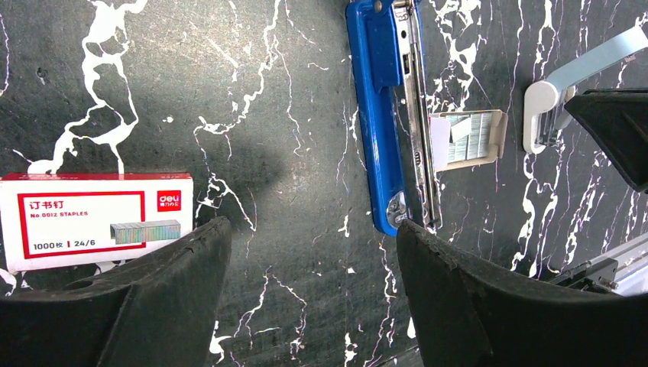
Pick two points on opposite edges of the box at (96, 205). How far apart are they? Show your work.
Actual size ≈ 3.8 cm
Edges: (96, 174), (96, 261)
Size in the image = 261 - 174 = 87 px
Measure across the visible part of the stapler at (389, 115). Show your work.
Actual size ≈ 4.0 cm
Edges: (360, 119), (427, 112)
Size in the image = √((427 - 360)² + (119 - 112)²) = 67 px
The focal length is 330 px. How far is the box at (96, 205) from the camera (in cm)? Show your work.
Distance = focal length · actual size / size in the image = 330 · 3.8 / 87 = 14.4 cm
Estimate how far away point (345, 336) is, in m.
0.246
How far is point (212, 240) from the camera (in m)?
0.123
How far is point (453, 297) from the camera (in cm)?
8.8
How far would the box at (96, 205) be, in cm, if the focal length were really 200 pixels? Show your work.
Distance = focal length · actual size / size in the image = 200 · 3.8 / 87 = 8.7 cm
